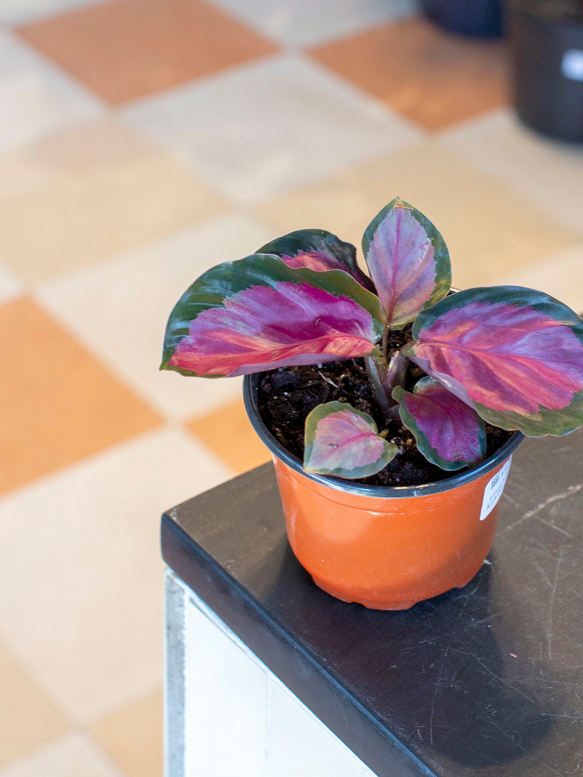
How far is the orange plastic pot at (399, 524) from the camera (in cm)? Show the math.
Edge pixels: (245, 378), (523, 440)
Physical size ≈ 18.5 cm
Size in pixels = √((523 − 245)² + (440 − 378)²) = 285 px
Focal length ≈ 1090 px
Depth = focal length × physical size ÷ size in pixels = 1090 × 18.5 ÷ 285 = 70.8 cm
